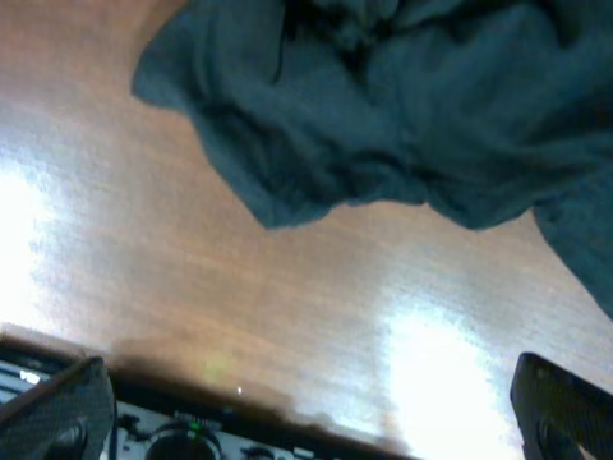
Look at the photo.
Comparing the spot at 141,83 and the spot at 68,291, the more distant object is the spot at 68,291.
The spot at 167,330 has a depth from the camera of fifteen inches.
The distance from the camera to the spot at 565,300 comes out to fourteen inches.
